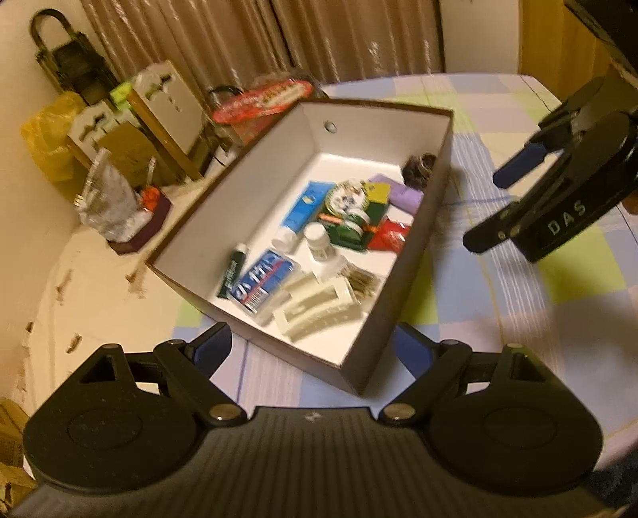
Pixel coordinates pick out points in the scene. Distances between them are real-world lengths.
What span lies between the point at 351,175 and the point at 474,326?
0.958 feet

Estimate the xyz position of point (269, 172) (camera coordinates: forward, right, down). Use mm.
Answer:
(422, -67, -124)

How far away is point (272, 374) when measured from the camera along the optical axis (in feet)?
0.998

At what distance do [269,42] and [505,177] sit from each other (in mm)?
1507

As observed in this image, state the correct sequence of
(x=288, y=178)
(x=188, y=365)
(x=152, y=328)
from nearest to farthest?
(x=188, y=365)
(x=288, y=178)
(x=152, y=328)

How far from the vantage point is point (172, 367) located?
76 millimetres

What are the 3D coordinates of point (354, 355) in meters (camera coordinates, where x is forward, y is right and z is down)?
(0.197, 0.027, 0.068)

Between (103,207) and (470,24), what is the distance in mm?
1545

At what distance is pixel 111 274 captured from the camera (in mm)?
916

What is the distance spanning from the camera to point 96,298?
873 mm

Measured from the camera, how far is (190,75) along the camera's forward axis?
1358 millimetres

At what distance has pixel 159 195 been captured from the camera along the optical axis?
0.976 metres

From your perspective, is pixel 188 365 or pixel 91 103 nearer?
pixel 188 365

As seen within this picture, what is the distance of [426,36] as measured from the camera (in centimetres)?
113.2

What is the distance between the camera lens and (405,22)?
1.095 meters

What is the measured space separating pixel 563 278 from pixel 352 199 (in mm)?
310

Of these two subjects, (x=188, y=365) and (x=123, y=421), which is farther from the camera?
(x=188, y=365)

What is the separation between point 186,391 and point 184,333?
33.7 cm

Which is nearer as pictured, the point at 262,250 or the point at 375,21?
the point at 262,250

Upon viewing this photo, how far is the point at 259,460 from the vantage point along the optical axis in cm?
4.6

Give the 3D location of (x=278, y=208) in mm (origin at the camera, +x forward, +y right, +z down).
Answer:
(454, -57, -75)

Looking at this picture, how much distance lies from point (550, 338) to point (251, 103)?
23.75 inches

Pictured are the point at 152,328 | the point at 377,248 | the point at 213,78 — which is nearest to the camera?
the point at 377,248
